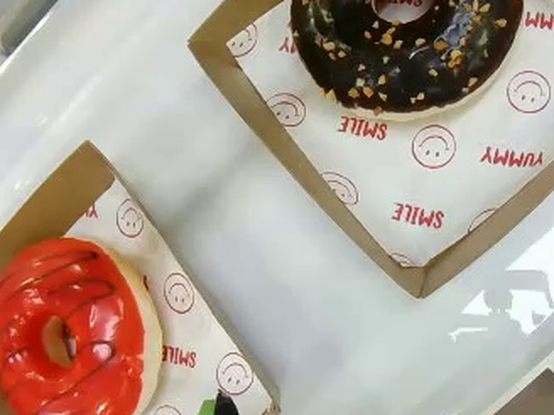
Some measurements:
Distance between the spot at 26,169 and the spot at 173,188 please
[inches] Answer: 3.6 inches
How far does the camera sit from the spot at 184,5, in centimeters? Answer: 28.4 centimeters
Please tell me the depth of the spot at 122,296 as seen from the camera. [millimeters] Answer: 249 millimeters
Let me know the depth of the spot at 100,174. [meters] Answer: 0.276 meters
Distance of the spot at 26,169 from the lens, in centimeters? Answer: 30.4 centimeters
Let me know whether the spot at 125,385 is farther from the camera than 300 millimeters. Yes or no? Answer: No
